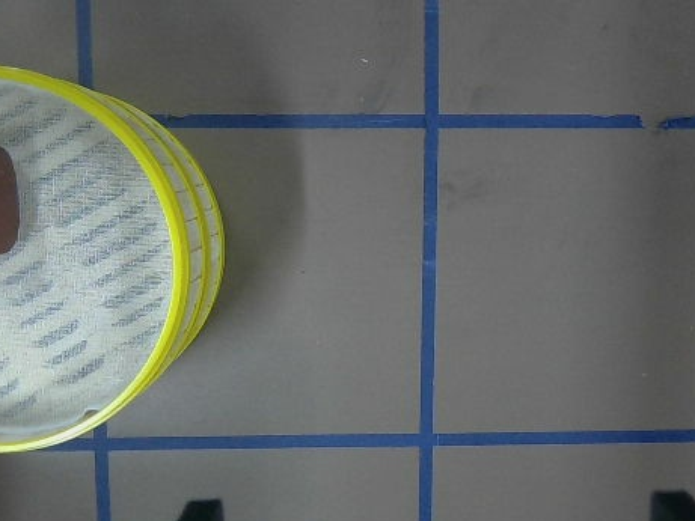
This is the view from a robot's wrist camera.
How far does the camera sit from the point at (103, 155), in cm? 41.5 cm
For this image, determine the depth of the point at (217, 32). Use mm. 487 mm
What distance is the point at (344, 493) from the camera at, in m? 0.532 m
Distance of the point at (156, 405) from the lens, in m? 0.525 m
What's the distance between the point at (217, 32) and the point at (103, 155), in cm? 13.2 cm
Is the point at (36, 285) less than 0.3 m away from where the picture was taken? Nope
